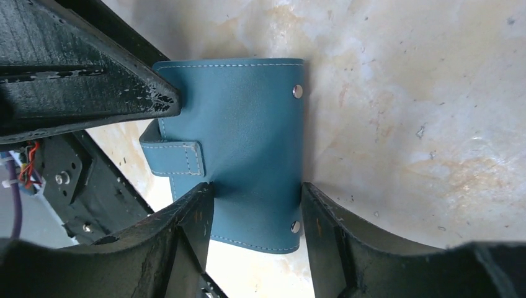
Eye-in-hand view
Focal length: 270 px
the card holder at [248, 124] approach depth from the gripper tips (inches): 0.6
